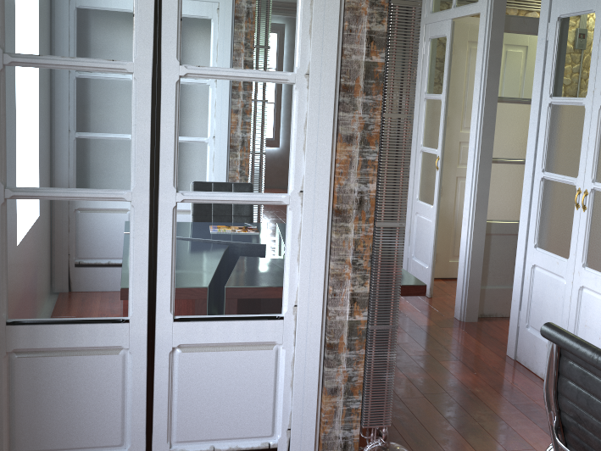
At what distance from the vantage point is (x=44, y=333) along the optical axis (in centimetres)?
261

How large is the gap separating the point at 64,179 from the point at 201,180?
1.48 feet

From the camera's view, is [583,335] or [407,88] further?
[583,335]

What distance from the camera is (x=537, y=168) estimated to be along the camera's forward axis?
172 inches

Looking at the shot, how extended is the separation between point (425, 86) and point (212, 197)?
12.7 ft

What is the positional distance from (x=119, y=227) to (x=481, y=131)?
321 cm

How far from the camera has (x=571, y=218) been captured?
4.04 meters

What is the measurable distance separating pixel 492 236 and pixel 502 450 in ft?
7.54

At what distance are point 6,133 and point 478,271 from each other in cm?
366

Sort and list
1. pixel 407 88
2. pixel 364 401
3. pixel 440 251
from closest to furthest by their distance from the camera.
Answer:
pixel 407 88
pixel 364 401
pixel 440 251

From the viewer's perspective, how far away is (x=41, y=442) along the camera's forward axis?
269cm

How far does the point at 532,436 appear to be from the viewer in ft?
11.6

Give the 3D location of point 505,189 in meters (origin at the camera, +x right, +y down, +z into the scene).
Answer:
(1.49, -0.26, 5.37)

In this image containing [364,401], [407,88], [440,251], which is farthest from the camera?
[440,251]

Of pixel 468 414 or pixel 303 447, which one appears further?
pixel 468 414

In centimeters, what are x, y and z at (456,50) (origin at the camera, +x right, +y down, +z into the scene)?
(132, -149, 630)

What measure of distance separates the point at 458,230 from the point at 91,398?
177 inches

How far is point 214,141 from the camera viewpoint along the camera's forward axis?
263 centimetres

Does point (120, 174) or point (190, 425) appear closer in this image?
point (120, 174)

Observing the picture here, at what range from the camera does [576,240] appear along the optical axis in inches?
156

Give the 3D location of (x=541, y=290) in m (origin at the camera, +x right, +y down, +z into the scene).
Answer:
(1.41, 0.38, 4.33)

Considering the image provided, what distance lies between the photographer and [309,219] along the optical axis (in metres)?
2.73

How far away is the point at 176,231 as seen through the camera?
266 centimetres
